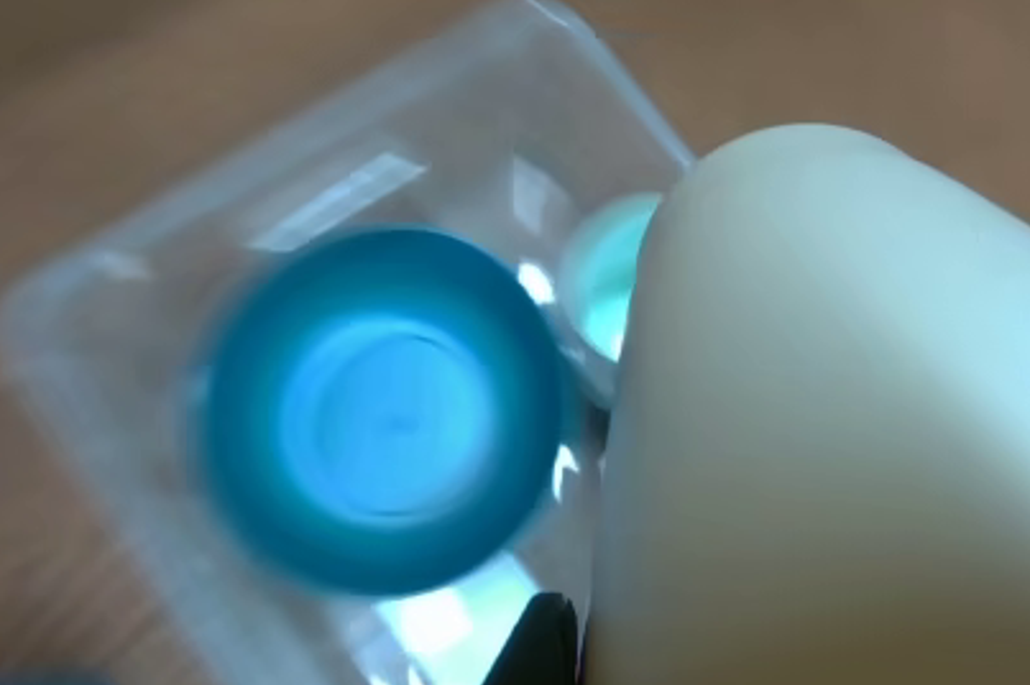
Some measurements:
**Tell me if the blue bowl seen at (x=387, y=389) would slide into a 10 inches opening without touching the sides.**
yes

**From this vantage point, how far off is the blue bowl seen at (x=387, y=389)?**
The z-distance from the camera to the blue bowl seen at (x=387, y=389) is 431 millimetres.

